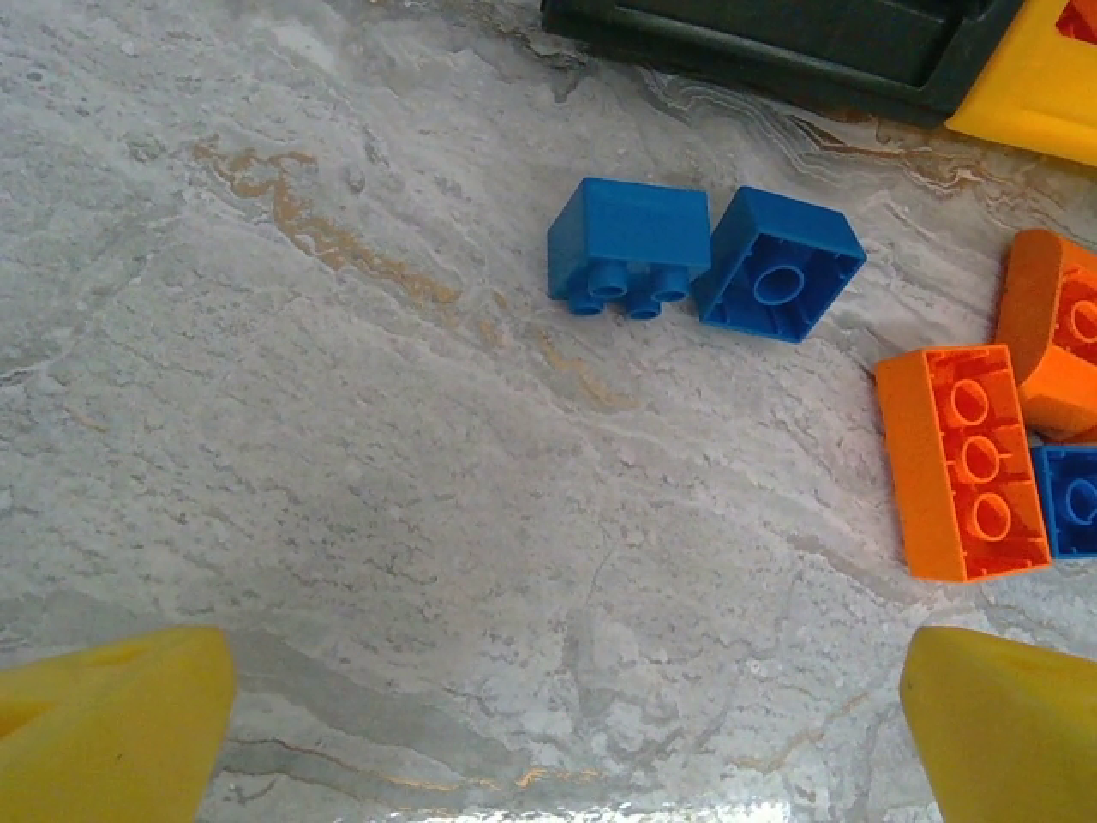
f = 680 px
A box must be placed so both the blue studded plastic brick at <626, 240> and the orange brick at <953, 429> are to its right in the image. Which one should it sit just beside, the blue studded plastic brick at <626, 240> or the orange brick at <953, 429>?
the blue studded plastic brick
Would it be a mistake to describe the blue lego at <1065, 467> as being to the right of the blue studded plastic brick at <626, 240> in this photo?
no
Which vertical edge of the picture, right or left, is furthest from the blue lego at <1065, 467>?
left
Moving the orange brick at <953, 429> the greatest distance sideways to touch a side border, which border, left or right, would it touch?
left
